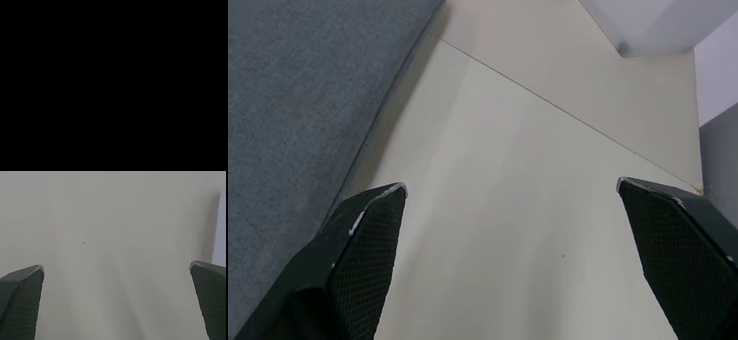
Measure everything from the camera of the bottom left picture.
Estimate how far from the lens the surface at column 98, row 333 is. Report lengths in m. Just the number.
0.165
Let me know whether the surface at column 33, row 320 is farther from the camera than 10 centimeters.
No.
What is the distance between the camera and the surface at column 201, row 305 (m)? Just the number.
0.096
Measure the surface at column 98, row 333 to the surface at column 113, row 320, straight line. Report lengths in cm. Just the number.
1.3
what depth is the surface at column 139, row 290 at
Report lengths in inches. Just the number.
7.1
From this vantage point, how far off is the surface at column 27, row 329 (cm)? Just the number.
7.5
